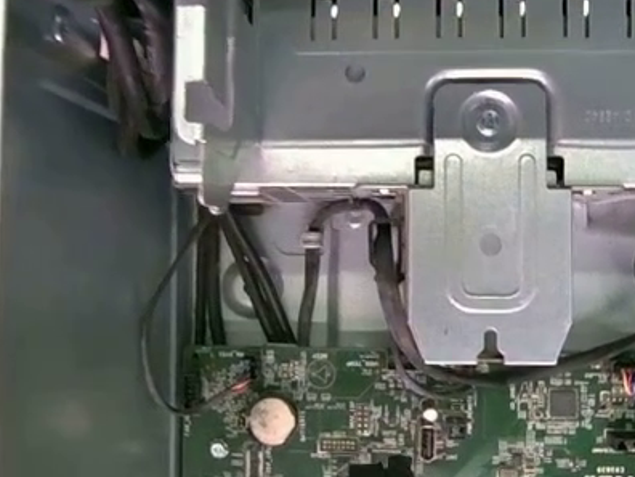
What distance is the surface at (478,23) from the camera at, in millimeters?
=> 188
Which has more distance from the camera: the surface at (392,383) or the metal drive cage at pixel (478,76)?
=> surface at (392,383)
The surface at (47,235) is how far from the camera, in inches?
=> 6.9
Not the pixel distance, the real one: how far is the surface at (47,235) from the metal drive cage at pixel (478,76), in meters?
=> 0.131
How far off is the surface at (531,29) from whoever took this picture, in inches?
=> 7.3
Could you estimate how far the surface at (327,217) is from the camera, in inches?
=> 11.3
